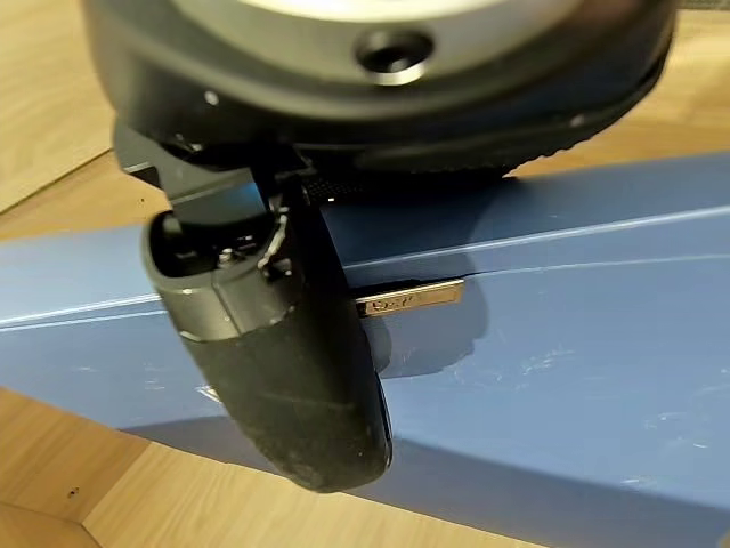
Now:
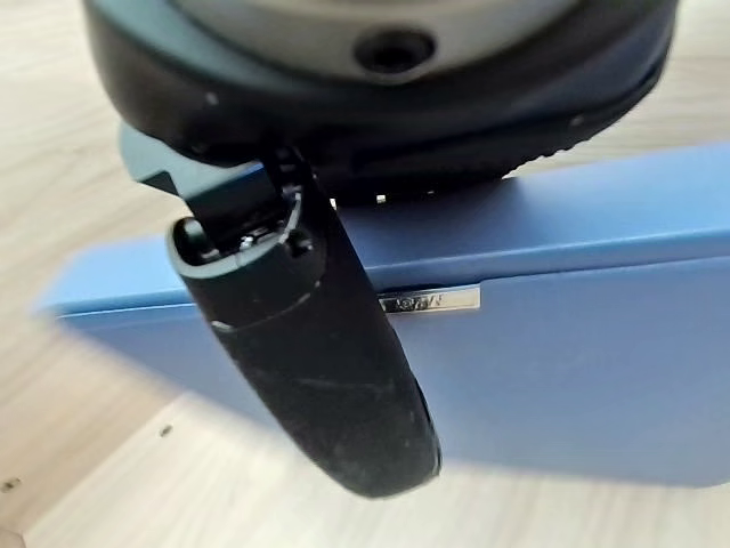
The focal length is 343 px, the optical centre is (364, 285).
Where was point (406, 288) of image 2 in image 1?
moved
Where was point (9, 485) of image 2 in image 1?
[72, 493]
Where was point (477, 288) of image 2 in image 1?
moved
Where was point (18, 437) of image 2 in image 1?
[80, 459]
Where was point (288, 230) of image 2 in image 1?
moved
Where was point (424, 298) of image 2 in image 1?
moved
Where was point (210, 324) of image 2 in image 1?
on the gripper
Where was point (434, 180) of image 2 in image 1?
on the gripper
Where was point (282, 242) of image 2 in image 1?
moved
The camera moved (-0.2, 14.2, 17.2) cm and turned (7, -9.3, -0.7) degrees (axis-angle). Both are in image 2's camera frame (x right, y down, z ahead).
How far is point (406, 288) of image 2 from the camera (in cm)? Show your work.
In image 1: it moved, so can't triangulate
Depth ≈ 8.5 cm
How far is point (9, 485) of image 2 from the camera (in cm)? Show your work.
In image 1: (72, 493)
Lens distortion: too large to triangulate
Depth ≈ 27.9 cm
